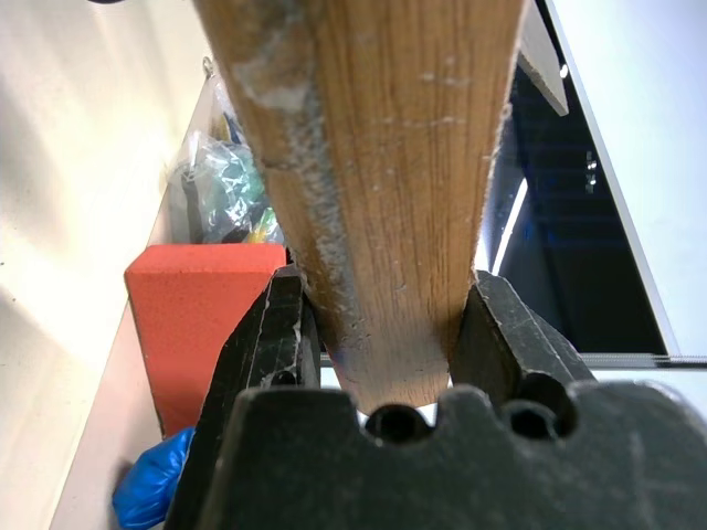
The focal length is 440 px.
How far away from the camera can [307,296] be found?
3.13 inches

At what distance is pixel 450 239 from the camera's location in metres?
0.064

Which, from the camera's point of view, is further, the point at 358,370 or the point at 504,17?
the point at 358,370

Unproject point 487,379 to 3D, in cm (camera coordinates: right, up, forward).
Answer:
(2.4, -2.0, 7.6)

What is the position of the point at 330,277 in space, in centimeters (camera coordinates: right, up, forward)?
(-0.3, -0.2, 6.7)

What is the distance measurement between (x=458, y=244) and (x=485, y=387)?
28 mm

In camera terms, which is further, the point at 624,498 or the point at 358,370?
the point at 358,370

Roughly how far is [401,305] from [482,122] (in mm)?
31

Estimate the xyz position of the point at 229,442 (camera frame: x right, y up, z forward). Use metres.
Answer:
(-0.015, -0.023, 0.056)

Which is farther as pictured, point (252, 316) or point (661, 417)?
point (252, 316)

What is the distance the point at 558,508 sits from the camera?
0.045 meters

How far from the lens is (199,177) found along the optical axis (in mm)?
449

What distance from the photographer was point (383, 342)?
82 millimetres

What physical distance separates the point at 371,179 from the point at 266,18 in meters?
0.024

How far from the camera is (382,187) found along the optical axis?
62 mm

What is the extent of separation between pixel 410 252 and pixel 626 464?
0.037 meters

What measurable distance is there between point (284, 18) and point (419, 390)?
8.5cm

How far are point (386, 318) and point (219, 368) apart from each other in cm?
2.9

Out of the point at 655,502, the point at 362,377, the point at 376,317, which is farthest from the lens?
the point at 362,377

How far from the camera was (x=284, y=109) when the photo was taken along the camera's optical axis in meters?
0.055

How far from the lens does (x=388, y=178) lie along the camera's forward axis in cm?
6.1

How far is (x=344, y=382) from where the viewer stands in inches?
4.12

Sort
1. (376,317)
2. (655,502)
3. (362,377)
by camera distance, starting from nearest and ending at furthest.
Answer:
(655,502) < (376,317) < (362,377)
